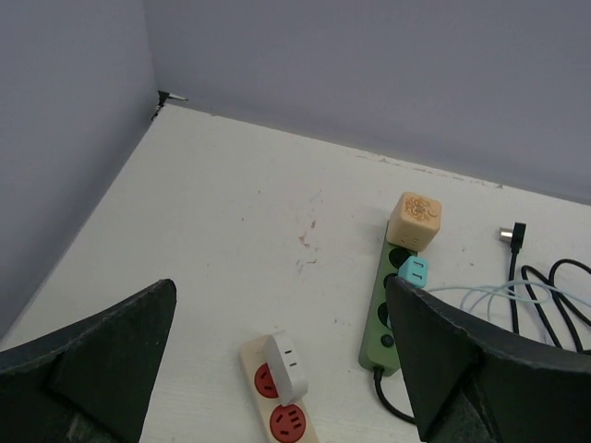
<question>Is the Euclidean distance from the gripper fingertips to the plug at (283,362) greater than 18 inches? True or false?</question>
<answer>false</answer>
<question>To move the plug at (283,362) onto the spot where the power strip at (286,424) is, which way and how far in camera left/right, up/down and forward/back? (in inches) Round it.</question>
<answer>0 inches to the right, 3 inches down and 1 inch forward</answer>
